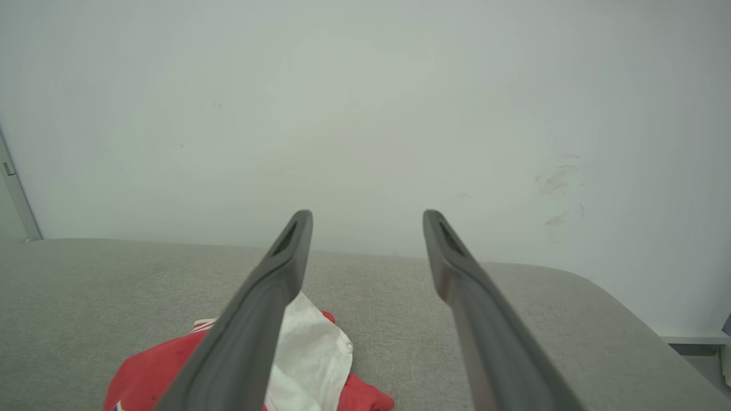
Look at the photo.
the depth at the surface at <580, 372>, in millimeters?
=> 269 millimeters.
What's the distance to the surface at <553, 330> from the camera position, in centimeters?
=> 32.3 centimeters.
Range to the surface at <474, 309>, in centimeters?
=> 6.9 centimeters.
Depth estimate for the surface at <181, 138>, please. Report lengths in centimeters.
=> 63.6 centimeters.
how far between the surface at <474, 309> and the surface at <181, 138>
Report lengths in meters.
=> 0.746 meters.
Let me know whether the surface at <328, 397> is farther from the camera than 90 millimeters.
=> Yep.
